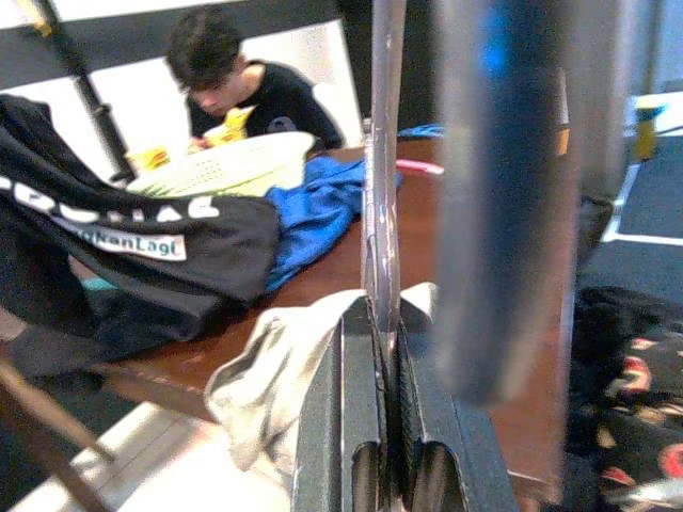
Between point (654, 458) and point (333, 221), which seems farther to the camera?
point (333, 221)

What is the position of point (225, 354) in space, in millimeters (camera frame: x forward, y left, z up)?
(384, 103, -97)

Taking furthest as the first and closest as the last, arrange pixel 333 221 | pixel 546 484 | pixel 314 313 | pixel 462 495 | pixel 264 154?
pixel 264 154
pixel 333 221
pixel 314 313
pixel 546 484
pixel 462 495

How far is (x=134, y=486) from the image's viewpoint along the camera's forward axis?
1086 mm

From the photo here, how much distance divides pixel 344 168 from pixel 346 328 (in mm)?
583

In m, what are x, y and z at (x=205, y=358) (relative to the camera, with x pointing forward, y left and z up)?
(0.387, 0.122, -0.102)

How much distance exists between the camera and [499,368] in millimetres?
73

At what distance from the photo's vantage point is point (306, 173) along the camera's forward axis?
66.7 cm

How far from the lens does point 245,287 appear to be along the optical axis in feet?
1.42

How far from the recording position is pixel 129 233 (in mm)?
403

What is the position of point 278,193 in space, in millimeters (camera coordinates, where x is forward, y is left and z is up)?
(556, 82, 67)

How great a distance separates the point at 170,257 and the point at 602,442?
0.47m

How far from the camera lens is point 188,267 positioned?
1.389 ft

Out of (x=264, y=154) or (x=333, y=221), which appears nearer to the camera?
(x=333, y=221)

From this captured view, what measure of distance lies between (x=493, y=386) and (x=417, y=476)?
1.9cm

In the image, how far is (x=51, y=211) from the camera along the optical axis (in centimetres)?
37.0

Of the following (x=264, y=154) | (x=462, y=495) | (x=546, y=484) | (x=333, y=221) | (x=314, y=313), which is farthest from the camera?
(x=264, y=154)

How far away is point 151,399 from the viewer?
0.41 meters

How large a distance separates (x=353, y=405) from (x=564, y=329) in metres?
0.29

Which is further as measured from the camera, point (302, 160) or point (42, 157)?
point (302, 160)

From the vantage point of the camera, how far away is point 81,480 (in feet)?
3.33

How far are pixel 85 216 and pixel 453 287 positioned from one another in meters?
0.40

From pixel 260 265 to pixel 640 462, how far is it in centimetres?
40.3
